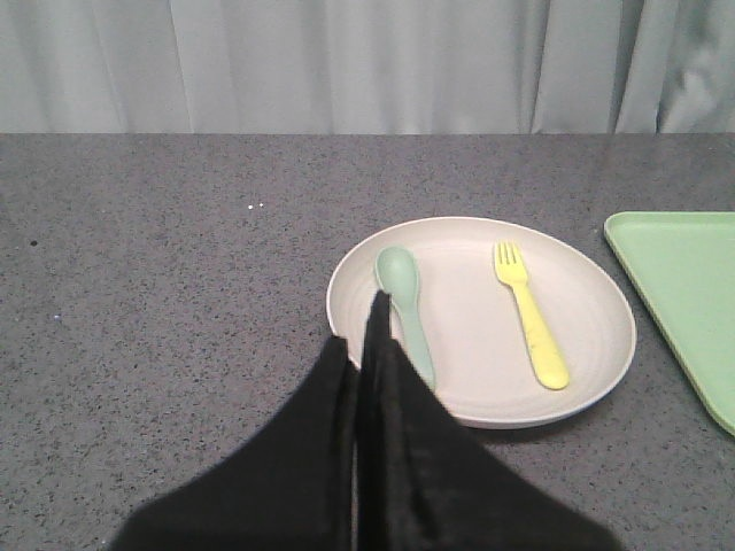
### How far back is the spot at pixel (590, 286) relative to the spot at pixel (329, 382), as seen by the camera (inches)?
14 in.

### How far does the camera sit from the spot at pixel (579, 410) (inches)?
14 in.

### From where this photo was taken, how far away is the spot at pixel (698, 350) (inches)?
17 in.

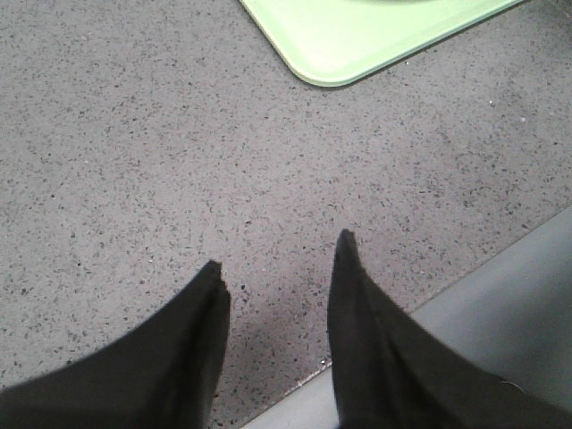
### How far back is the spot at pixel (215, 129) relative to the spot at pixel (281, 322), as seen by the camera (inches)?
2 in.

### How far does the camera sit from the spot at pixel (149, 310) (inches)?
10 in.

### From where this photo was taken, how far away is the spot at pixel (84, 173) (inches)?
12 in.

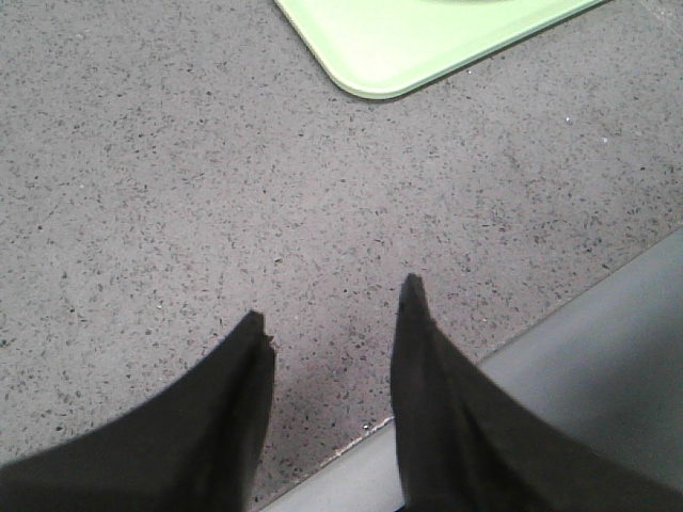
### How far does the camera sit from the spot at pixel (498, 420) (inches)?
3 in.

### From where this photo was taken, how far away is the spot at pixel (27, 190) (inches)?
11 in.

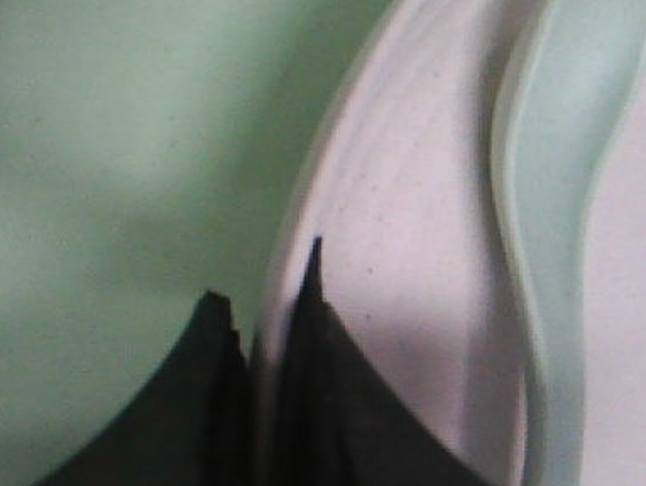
### How far does the camera sit from the spot at pixel (49, 420) (inches)?
5 in.

### From where this photo was taken, how far away is the spot at pixel (17, 117) (inches)?
5 in.

